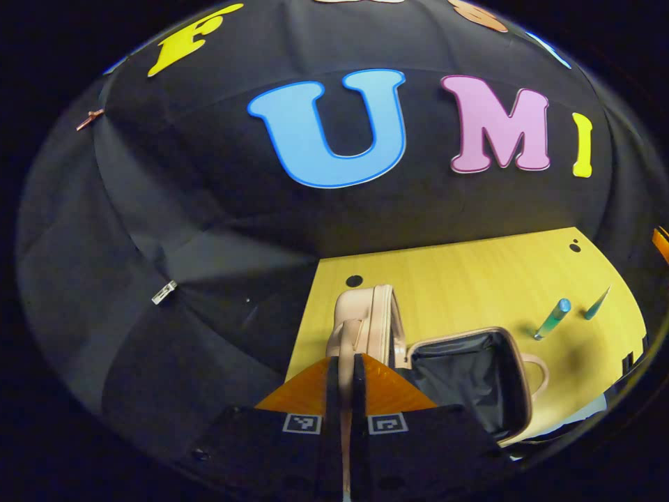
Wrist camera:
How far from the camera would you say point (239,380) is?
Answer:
Roughly 58.2 cm.
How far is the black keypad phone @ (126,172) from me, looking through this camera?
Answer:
Black keypad phone not found.
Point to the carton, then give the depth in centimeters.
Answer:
Not in the image.
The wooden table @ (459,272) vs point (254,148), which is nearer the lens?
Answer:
Point (254,148).
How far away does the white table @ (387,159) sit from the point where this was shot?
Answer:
White table not found.
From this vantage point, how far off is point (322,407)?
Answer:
Roughly 7.5 cm.
